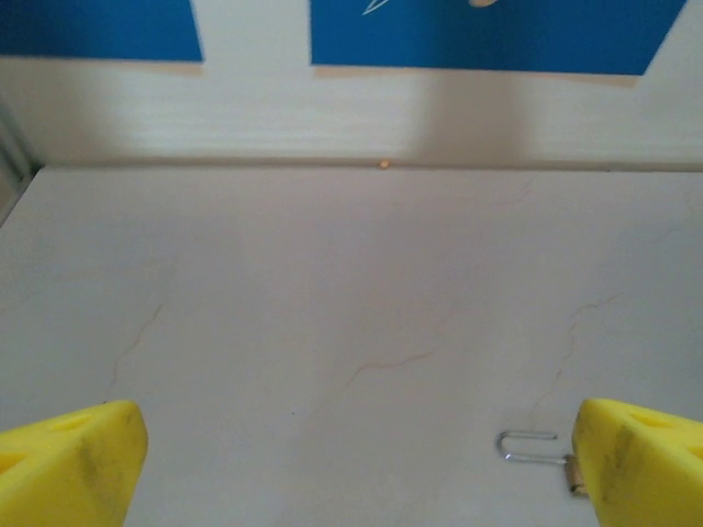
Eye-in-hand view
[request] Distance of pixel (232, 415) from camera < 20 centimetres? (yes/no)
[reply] No
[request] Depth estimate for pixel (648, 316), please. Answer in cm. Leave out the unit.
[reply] 45.3
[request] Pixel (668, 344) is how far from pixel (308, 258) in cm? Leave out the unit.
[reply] 38.3
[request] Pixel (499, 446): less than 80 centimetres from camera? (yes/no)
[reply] Yes
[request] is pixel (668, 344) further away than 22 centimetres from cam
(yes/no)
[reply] Yes
